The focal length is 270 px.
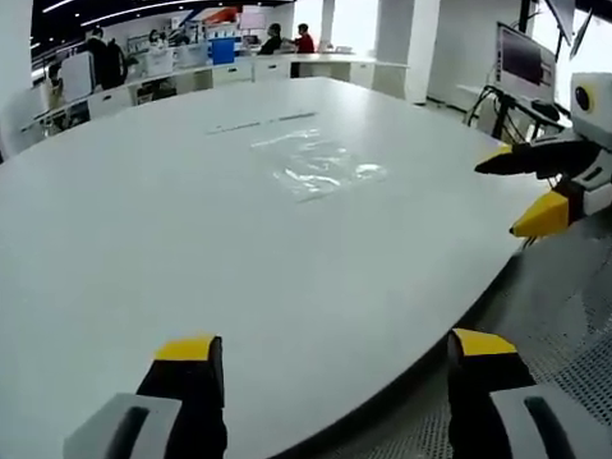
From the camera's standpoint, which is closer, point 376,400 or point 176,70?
point 376,400

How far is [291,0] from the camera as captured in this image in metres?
5.259

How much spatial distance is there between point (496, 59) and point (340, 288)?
87.5 cm

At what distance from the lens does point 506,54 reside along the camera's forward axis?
0.545 meters

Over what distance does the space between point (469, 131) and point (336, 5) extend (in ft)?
19.892

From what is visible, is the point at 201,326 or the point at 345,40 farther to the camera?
the point at 345,40

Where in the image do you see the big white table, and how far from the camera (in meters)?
(107, 249), 0.270 meters

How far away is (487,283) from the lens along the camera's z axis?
242 mm

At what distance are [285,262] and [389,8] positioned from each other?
15.711ft

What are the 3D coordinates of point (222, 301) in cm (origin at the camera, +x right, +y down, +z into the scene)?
(-7.6, 6.5, 23.2)

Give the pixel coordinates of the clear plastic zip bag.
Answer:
[318,164]

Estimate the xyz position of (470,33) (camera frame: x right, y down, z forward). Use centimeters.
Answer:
(279.9, -339.3, 312.2)

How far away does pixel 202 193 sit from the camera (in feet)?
1.203

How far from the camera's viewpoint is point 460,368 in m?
0.074

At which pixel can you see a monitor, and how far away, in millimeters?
[523,60], 549 millimeters

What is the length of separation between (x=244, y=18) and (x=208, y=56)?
329.1 cm

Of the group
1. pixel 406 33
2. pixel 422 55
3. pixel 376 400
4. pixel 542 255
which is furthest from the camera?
pixel 422 55

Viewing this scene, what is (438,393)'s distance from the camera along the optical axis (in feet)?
0.529

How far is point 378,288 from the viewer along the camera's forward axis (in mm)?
246

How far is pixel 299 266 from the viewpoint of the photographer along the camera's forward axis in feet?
0.876

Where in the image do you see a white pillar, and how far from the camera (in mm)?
(408, 26), 3043 mm
